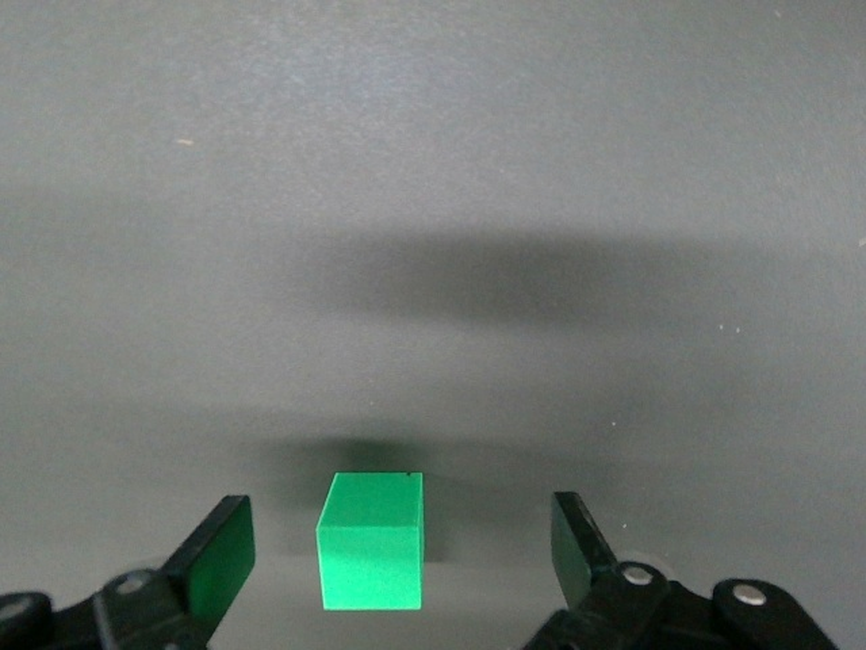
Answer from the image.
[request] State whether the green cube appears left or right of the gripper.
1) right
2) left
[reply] 2
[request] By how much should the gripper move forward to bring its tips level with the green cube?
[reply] 0.8cm.
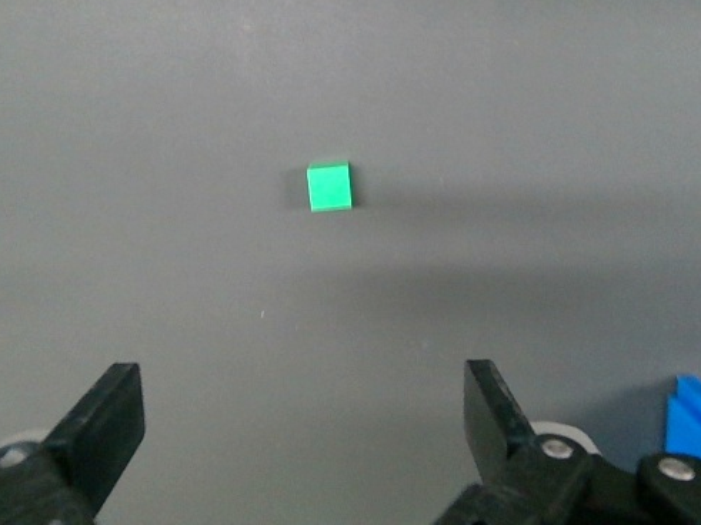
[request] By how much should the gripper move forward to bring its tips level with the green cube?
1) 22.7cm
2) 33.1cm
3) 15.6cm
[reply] 2
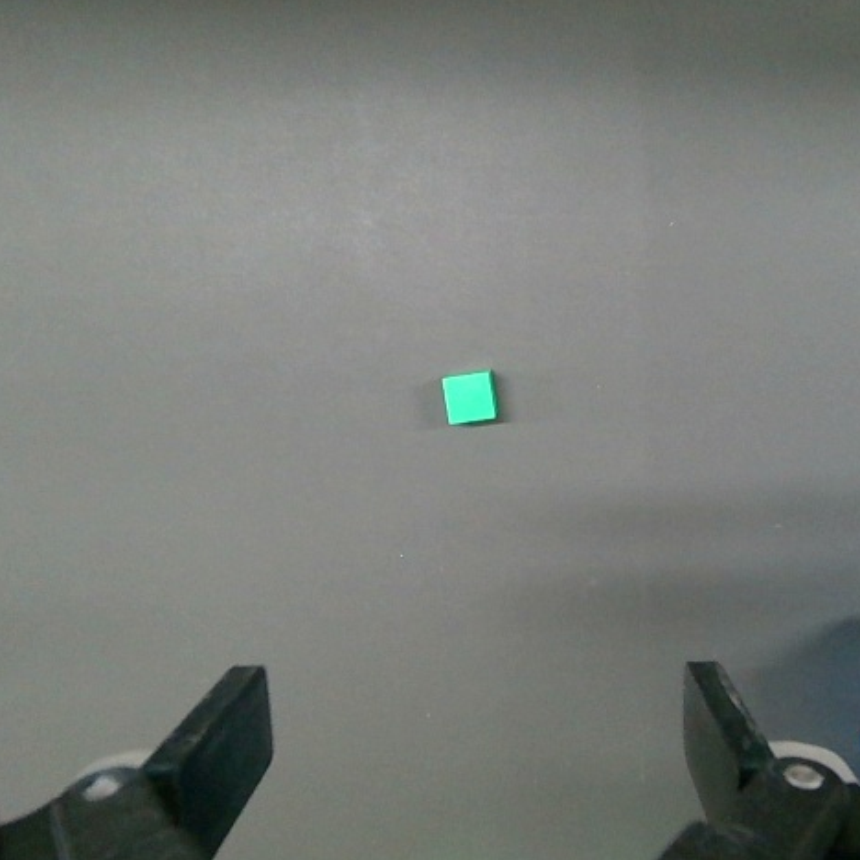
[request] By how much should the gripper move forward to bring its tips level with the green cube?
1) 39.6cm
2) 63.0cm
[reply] 1
